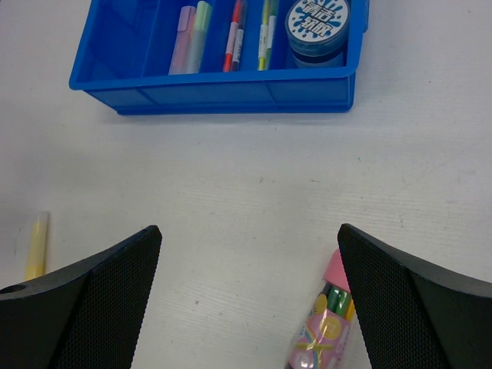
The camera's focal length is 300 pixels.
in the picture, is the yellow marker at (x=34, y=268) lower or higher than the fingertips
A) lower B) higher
A
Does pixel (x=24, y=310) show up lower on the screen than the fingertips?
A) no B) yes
B
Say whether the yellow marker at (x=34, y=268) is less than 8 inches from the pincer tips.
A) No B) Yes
A
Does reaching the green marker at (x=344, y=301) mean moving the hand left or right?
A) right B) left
A
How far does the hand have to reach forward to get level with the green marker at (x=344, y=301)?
1.2 centimetres
